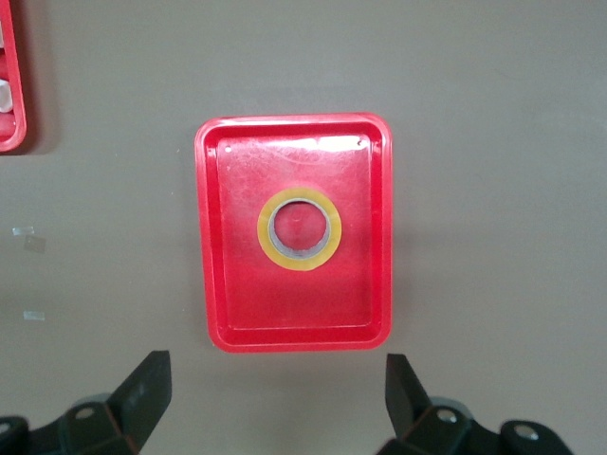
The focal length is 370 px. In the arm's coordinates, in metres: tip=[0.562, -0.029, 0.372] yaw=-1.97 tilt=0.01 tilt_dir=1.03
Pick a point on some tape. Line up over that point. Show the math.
Tape: pixel (294, 260)
Going straight down, the gripper lands at: (299, 240)
Offset right in the image ≈ -0.006 m
Offset up in the image ≈ -0.019 m
Image right, in the arm's axes = (cos(yaw), sin(yaw)) = (cos(-1.97), sin(-1.97)) = (-0.389, -0.921)
Image up, in the arm's axes = (-sin(yaw), cos(yaw)) = (0.921, -0.389)
Move = offset right × image right + offset up × image up = -0.006 × (-0.389, -0.921) + (-0.019) × (0.921, -0.389) = (-0.015, 0.013) m
Target = tip + move = (0.562, -0.029) + (-0.015, 0.013) = (0.547, -0.016) m
Distance to move = √((-0.015)² + 0.013²) = 0.01985 m
Lined up already (within 0.02 m)? 0.01985 < 0.02, so yes
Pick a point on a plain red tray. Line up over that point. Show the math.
Plain red tray: pixel (268, 307)
Going straight down, the gripper lands at: (299, 240)
Offset right in the image ≈ -0.047 m
Offset up in the image ≈ -0.101 m
Image right, in the arm's axes = (cos(yaw), sin(yaw)) = (cos(-1.97), sin(-1.97)) = (-0.389, -0.921)
Image up, in the arm's axes = (-sin(yaw), cos(yaw)) = (0.921, -0.389)
Move = offset right × image right + offset up × image up = -0.047 × (-0.389, -0.921) + (-0.101) × (0.921, -0.389) = (-0.075, 0.083) m
Target = tip + move = (0.562, -0.029) + (-0.075, 0.083) = (0.487, 0.054) m
Distance to move = √((-0.075)² + 0.083²) = 0.112 m
Lined up already (within 0.02 m)? 0.112 ≥ 0.02, so no
